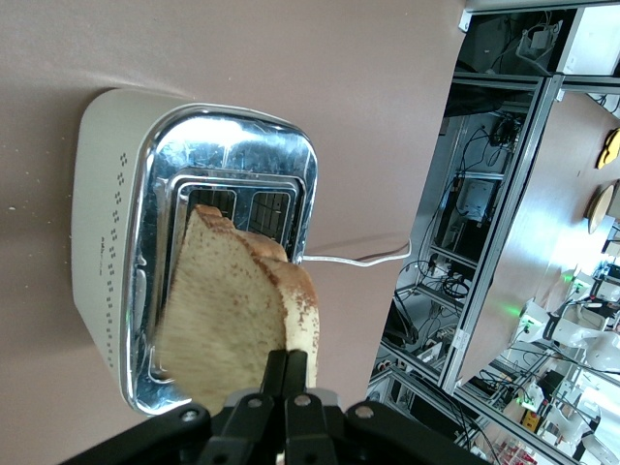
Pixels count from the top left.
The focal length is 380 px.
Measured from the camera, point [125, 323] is 10.0 in away.
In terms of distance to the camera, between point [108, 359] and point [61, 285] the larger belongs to point [61, 285].
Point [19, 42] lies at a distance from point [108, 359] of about 10.4 in.
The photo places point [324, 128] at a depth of 21.7 in.
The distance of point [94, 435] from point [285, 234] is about 15.1 in.
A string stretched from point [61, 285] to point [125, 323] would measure 7.2 in.
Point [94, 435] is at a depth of 18.4 in.
